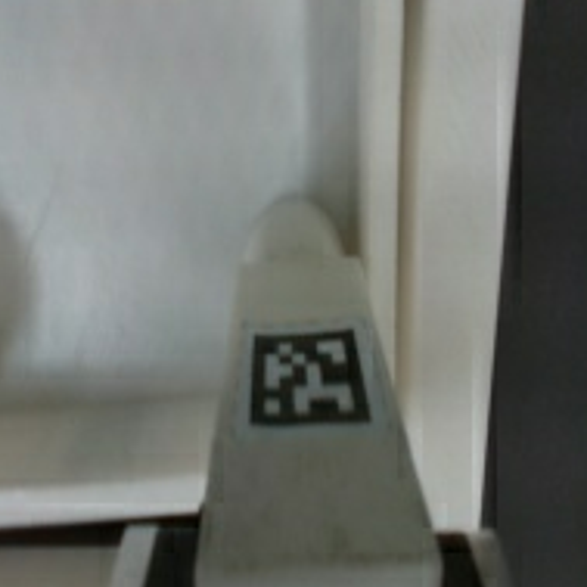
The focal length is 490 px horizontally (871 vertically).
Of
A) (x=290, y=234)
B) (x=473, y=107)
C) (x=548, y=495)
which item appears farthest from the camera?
(x=548, y=495)

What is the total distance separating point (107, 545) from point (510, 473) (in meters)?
0.128

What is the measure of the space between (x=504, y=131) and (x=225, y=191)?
0.073 m

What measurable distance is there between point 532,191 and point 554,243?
0.48 inches

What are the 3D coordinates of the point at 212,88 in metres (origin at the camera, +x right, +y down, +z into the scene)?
(-0.022, -0.032, 0.134)

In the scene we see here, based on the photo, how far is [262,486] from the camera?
68mm

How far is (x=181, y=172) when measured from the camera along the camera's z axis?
13.9 centimetres

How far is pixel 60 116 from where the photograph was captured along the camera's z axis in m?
0.136

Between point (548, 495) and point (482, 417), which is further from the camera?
point (548, 495)

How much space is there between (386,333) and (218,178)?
5.3 centimetres

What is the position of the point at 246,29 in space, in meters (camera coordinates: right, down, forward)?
(-0.012, -0.040, 0.131)

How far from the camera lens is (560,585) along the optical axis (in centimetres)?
17.4

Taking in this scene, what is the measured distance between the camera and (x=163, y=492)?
130mm

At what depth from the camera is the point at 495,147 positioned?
0.111 meters

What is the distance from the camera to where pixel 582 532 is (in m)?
0.169

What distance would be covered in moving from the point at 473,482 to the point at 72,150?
4.76 inches

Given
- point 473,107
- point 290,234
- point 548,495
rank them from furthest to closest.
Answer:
1. point 548,495
2. point 290,234
3. point 473,107

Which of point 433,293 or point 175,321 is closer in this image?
point 433,293

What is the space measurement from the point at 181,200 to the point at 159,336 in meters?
0.026

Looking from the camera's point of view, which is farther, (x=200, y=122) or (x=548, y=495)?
(x=548, y=495)

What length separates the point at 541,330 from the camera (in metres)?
0.153

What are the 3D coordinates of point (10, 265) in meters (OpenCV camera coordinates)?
(-0.085, -0.005, 0.145)

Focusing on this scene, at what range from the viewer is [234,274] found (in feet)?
0.478
